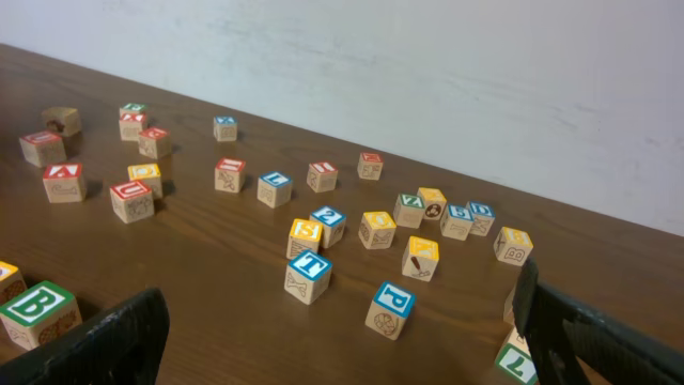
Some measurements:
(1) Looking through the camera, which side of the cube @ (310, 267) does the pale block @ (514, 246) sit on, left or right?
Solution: right
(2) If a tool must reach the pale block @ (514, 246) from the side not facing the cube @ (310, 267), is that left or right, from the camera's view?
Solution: right
